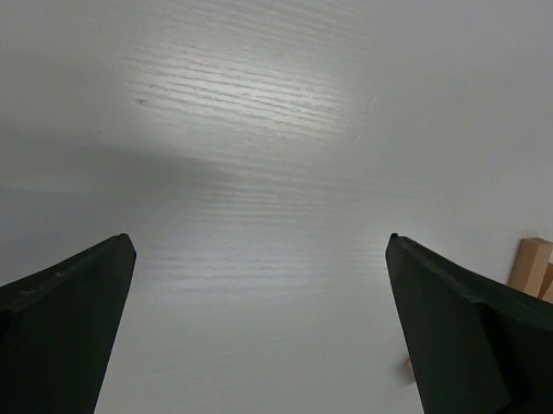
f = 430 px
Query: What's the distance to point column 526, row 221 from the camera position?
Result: 34.6 centimeters
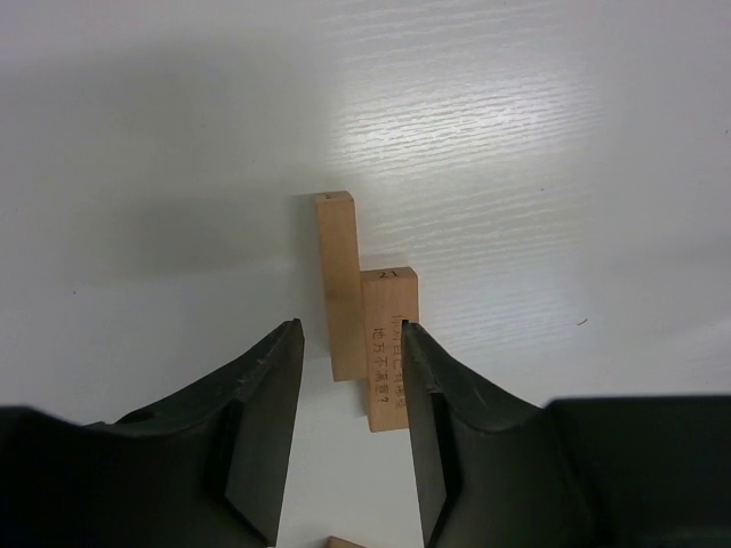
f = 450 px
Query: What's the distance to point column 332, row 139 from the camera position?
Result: 17.8 centimeters
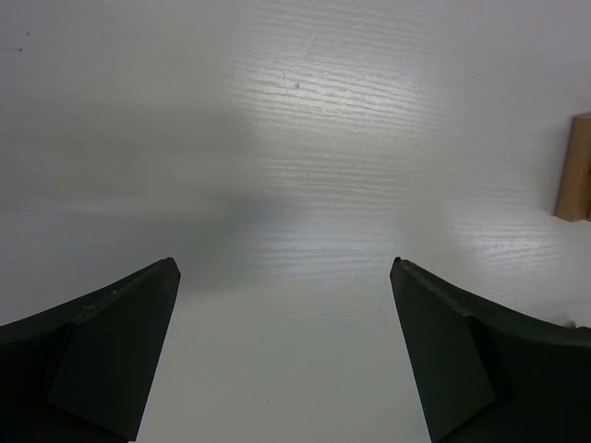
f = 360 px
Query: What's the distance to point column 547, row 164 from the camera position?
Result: 25.1 centimeters
